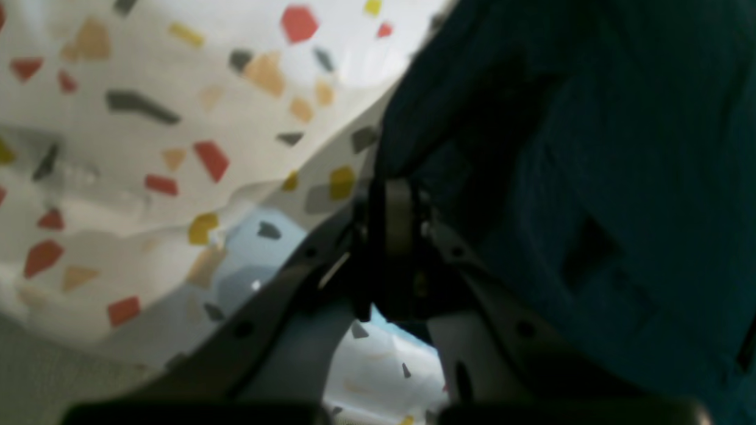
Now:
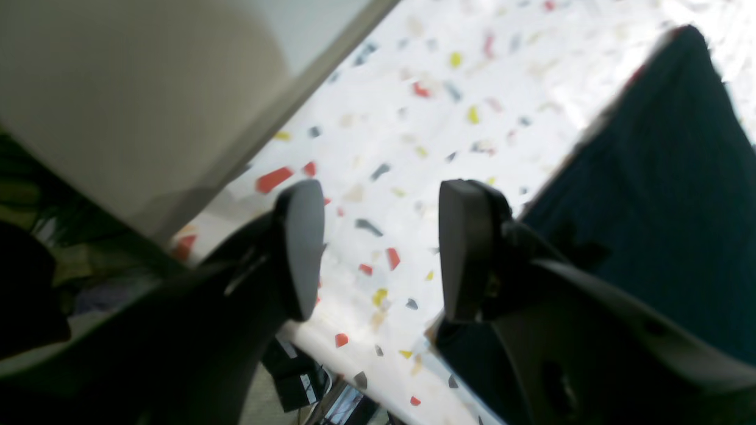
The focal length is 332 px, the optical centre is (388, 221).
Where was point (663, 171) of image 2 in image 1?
out of view
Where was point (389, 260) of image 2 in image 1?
[205, 164]
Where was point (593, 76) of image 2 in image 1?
out of view
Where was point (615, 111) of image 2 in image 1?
out of view
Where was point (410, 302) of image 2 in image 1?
[264, 228]
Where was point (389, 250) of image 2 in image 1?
[200, 147]
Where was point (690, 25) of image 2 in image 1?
out of view
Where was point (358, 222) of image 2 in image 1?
[115, 100]
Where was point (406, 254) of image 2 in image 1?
[238, 150]
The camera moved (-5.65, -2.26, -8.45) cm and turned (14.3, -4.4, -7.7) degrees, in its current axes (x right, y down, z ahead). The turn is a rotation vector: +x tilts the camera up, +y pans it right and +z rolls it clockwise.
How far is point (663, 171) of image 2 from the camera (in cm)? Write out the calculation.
Same point in image 1: out of view, so can't triangulate
Depth by eye ≈ 26.7 cm
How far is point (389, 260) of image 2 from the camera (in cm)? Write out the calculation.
Same point in image 1: (205, 164)
Lens distortion: small
Corrected for the turn = (205, 164) rotated by (-14.3, 4.4, 7.7) degrees = (243, 227)
Parallax in x = 243 - 389 = -146 px
Pixels from centre = 243 - 388 = -145 px
Depth = (focal length × move right - pixels from centre × move ahead) / parallax = (332 × (-5.65) - (-145) × (-8.45)) / (-146) = (-1875.8 - 1225.25) / (-146) = -3101.05 / (-146) = 21.2 cm
